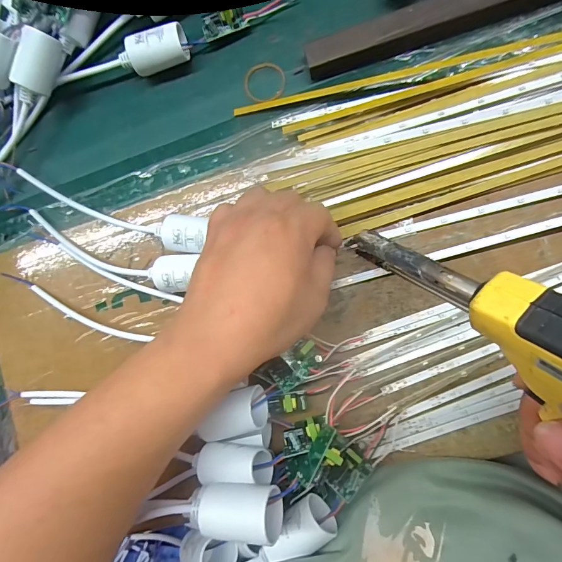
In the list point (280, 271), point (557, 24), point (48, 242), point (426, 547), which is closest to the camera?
point (280, 271)

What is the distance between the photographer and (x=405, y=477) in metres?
0.24

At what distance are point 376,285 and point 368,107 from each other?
129mm

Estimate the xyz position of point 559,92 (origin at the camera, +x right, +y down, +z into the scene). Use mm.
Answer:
(177, -120, 228)

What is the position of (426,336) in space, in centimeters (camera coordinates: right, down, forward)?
(10.3, 3.9, 25.3)

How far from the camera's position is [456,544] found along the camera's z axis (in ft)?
0.70

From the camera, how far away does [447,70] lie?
260mm

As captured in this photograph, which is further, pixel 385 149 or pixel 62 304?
pixel 62 304

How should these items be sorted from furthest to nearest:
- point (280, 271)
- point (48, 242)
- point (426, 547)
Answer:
point (48, 242) > point (426, 547) > point (280, 271)

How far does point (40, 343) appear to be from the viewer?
30.8 cm

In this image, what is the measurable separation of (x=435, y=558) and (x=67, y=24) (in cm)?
44.9

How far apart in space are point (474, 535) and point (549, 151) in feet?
0.81

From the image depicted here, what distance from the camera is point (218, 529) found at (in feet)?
0.65

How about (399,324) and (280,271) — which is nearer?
(280,271)

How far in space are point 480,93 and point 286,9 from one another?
15.6cm

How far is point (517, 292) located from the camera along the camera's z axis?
0.534 ft

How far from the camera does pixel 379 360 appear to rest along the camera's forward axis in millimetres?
260

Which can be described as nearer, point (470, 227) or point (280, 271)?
point (280, 271)

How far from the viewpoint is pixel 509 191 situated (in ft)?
0.82

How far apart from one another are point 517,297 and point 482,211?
11.4cm

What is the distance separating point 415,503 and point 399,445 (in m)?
0.04

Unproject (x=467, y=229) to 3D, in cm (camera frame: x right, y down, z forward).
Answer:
(13.4, -3.7, 25.6)

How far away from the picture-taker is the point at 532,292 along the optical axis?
16.0cm
